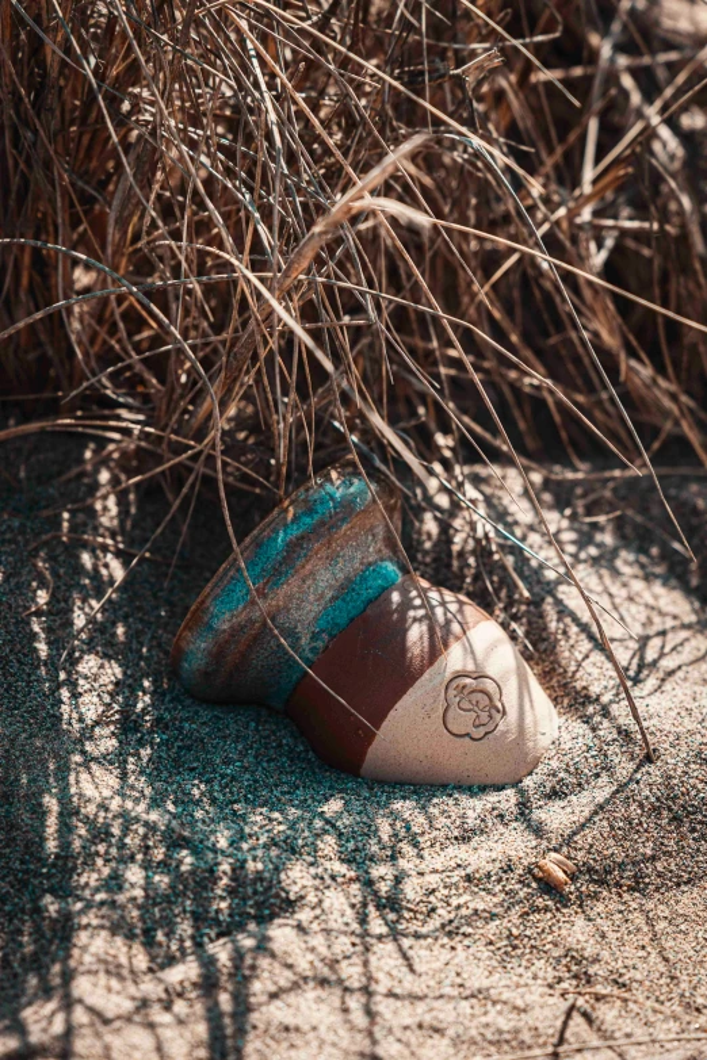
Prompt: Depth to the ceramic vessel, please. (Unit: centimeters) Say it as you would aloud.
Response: forty centimetres

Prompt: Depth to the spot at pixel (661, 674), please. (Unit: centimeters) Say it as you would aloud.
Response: forty-four centimetres

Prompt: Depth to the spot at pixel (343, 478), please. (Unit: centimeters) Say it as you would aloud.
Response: forty-one centimetres

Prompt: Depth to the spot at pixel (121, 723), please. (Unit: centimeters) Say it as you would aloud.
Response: forty centimetres

